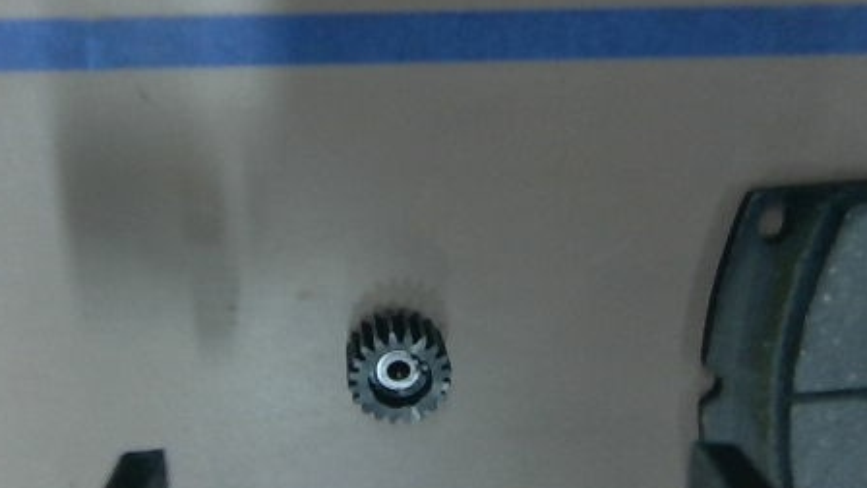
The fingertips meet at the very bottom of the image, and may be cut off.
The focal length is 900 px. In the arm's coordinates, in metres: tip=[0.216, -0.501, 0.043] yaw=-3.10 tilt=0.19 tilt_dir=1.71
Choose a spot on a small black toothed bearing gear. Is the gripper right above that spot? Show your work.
Small black toothed bearing gear: pixel (397, 353)
Going straight down, the gripper lands at: (406, 359)
Error right in the picture: about -0.002 m
Error up in the picture: about 0.001 m
Picture right, in the arm's axes = (cos(yaw), sin(yaw)) = (cos(-3.10), sin(-3.10)) = (-0.999, -0.042)
Picture up, in the arm's axes = (-sin(yaw), cos(yaw)) = (0.042, -0.999)
Move = error right * picture right + error up * picture up = -0.002 * (-0.999, -0.042) + 0.001 * (0.042, -0.999) = (0.002, -0.001) m
New position = tip + move = (0.216, -0.501) + (0.002, -0.001) = (0.218, -0.502) m
Length of the move = sqrt(0.002^2 + (-0.001)^2) = 0.002 m
Lined up (within 0.02 m)? 0.002 < 0.02, so yes
